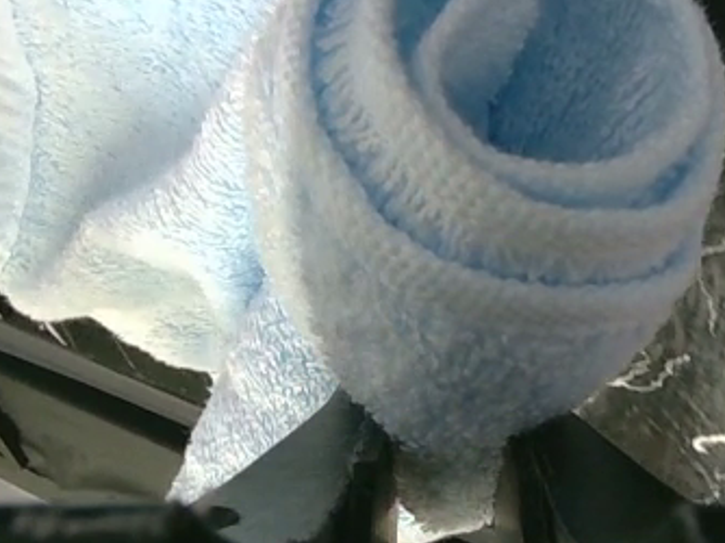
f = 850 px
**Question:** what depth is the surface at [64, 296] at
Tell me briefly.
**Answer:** The surface at [64, 296] lies at roughly 22 centimetres from the camera.

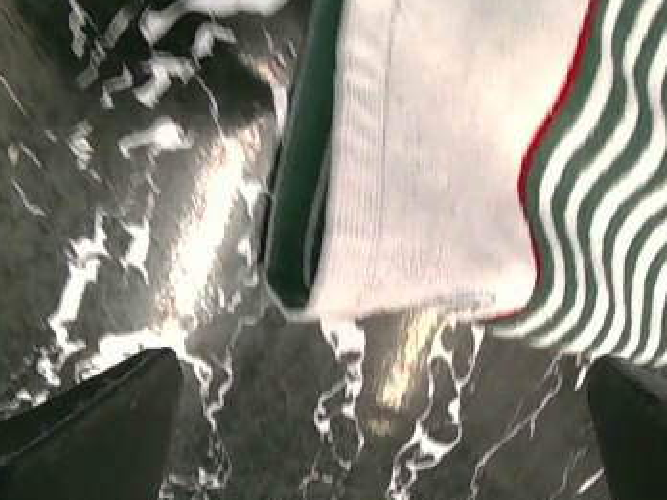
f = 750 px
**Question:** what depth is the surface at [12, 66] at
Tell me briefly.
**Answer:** The surface at [12, 66] lies at roughly 23 centimetres from the camera.

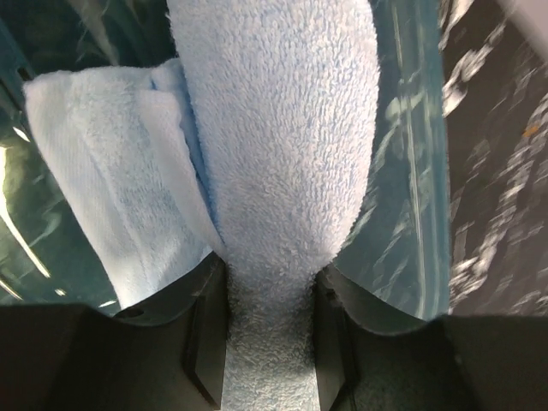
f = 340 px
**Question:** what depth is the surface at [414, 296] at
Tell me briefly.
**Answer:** The surface at [414, 296] lies at roughly 30 centimetres from the camera.

